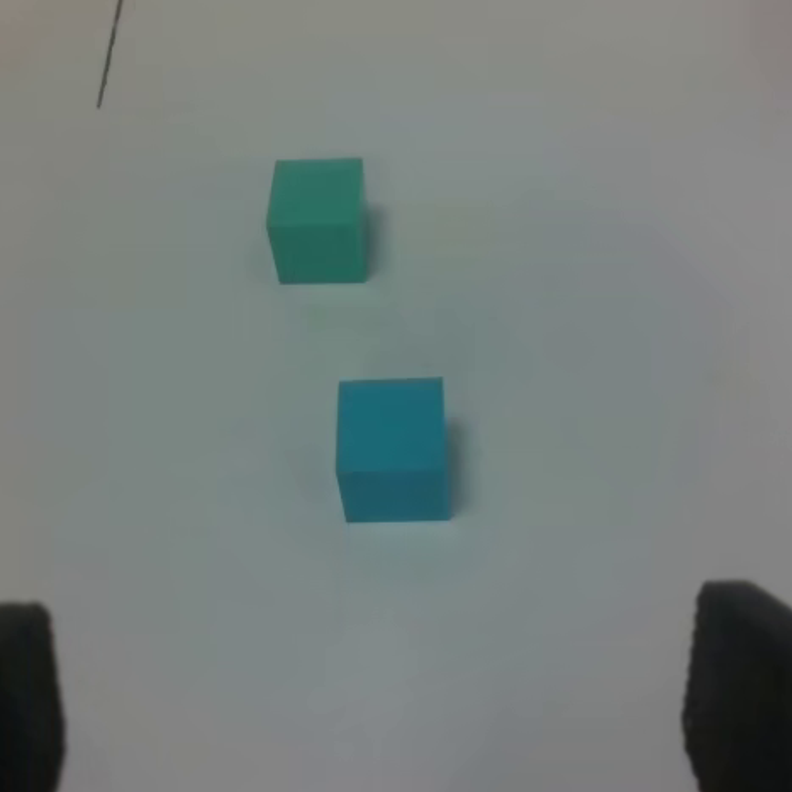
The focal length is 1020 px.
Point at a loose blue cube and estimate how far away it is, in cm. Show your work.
Position in the image: (392, 450)
Edge pixels: (390, 381), (395, 521)
Size in pixels = sqrt((395 - 390)^2 + (521 - 381)^2) = 140 px
Real size: about 5.2 cm
Distance from the camera = focal length * real size / size in pixels = 1020 * 5.2 / 140 = 37.9 cm
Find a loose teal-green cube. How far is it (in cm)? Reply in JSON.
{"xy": [321, 221], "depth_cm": 42.3}
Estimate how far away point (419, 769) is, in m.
0.322
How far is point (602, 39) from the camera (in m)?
0.552
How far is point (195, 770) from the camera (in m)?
0.326
